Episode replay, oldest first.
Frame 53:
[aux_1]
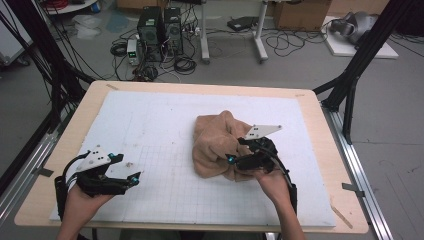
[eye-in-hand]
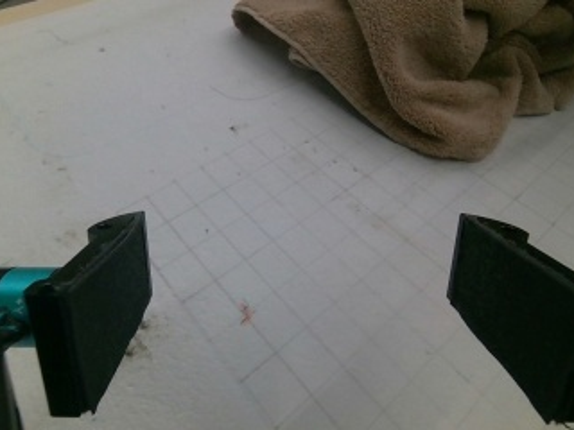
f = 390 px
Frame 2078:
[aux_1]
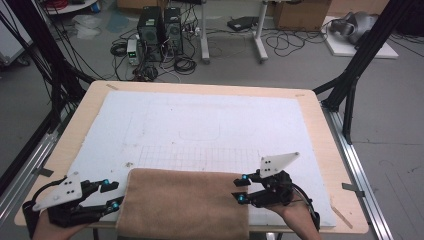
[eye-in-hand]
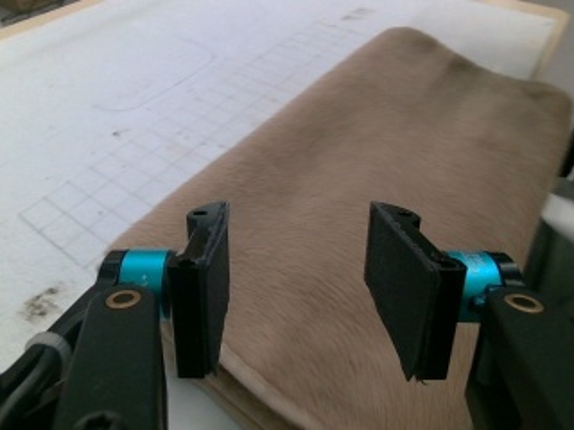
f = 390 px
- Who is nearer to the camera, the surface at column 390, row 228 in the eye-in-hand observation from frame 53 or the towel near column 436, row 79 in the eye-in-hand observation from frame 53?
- The surface at column 390, row 228 in the eye-in-hand observation from frame 53
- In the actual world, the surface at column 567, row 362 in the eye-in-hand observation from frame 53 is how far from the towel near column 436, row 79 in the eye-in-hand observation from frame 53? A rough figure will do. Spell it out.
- Twenty-three centimetres
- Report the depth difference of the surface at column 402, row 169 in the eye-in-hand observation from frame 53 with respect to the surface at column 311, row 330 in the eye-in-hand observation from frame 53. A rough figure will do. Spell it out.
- Seven centimetres
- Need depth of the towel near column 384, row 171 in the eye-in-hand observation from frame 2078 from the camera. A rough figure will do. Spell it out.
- Twenty-eight centimetres
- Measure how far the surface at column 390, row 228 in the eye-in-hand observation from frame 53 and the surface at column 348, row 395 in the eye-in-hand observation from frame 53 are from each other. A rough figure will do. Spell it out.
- Ten centimetres
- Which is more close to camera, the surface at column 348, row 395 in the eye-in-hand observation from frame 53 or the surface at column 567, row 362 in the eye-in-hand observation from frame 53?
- The surface at column 567, row 362 in the eye-in-hand observation from frame 53
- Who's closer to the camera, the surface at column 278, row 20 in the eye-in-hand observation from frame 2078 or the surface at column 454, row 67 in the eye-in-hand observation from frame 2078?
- The surface at column 454, row 67 in the eye-in-hand observation from frame 2078
